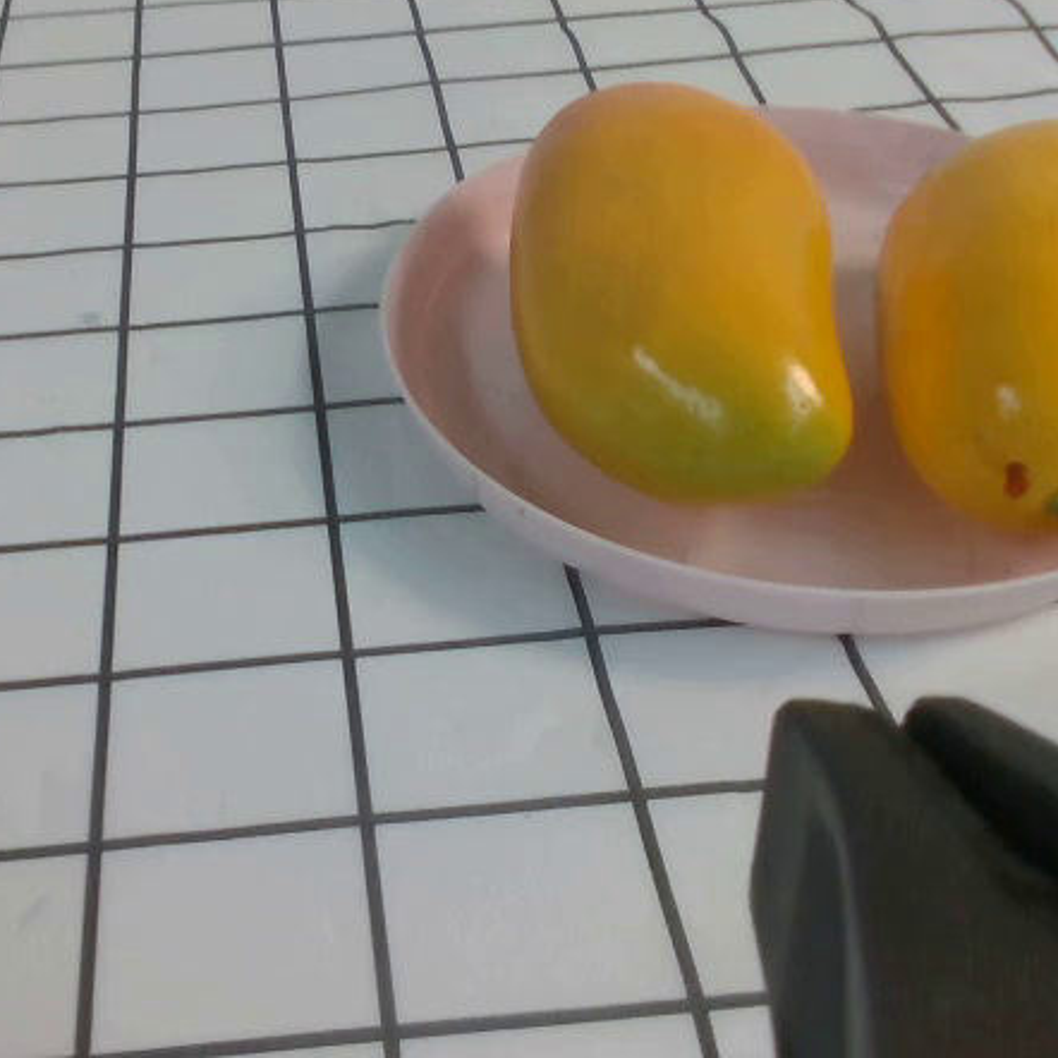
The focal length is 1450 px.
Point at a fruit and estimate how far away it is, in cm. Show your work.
Pixel: (676, 333)
Endpoints: (512, 315), (828, 274)
Apparent size = √((828 - 512)² + (315 - 274)²) = 319 px
True size ≈ 6.3 cm
Distance from the camera = focal length · true size / apparent size = 1450 · 6.3 / 319 = 28.6 cm
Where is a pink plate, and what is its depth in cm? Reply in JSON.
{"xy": [862, 554], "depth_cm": 29.8}
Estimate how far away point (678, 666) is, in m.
0.282
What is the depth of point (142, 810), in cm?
26.5
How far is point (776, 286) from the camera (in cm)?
28.0
